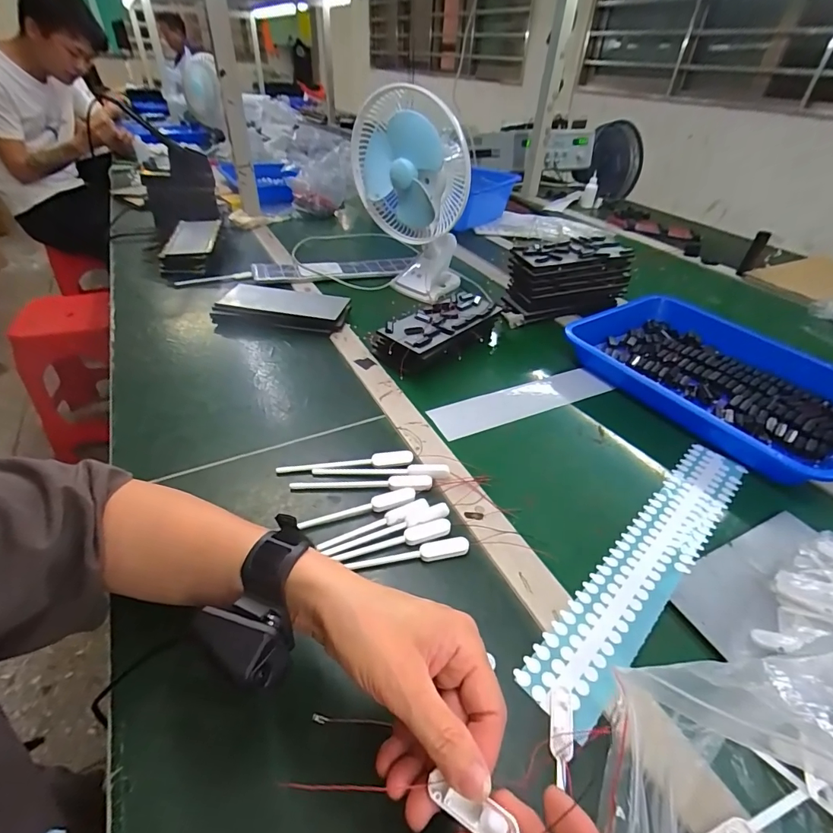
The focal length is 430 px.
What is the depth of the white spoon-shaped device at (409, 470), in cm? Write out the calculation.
Endpoints: (311, 470), (450, 471)
True span ≈ 14.9 cm
Span in the image = sqrt((450 - 311)^2 + (471 - 470)^2) = 139 px
Distance from the camera = focal length * true span / span in the image = 430 * 14.9 / 139 = 46.1 cm
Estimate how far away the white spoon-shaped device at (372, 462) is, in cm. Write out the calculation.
Endpoints: (276, 473), (413, 457)
True span ≈ 15.2 cm
Span in the image = sqrt((413 - 276)^2 + (473 - 457)^2) = 138 px
Distance from the camera = focal length * true span / span in the image = 430 * 15.2 / 138 = 47.4 cm
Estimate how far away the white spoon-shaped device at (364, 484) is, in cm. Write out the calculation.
Endpoints: (289, 483), (432, 483)
True span ≈ 14.9 cm
Span in the image = 432 - 289 = 143 px
Distance from the camera = focal length * true span / span in the image = 430 * 14.9 / 143 = 44.8 cm
